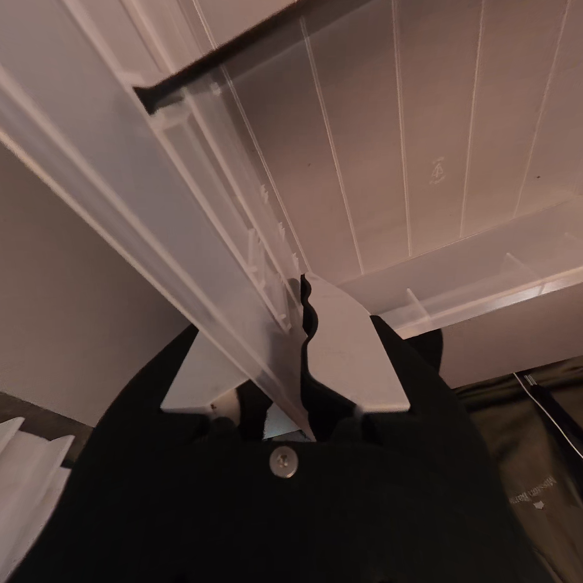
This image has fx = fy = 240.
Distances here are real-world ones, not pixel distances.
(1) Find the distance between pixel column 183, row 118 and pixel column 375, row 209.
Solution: roughly 0.113 m
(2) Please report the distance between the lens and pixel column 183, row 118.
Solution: roughly 0.069 m
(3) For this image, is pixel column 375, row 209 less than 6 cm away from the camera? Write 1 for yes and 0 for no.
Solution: 0
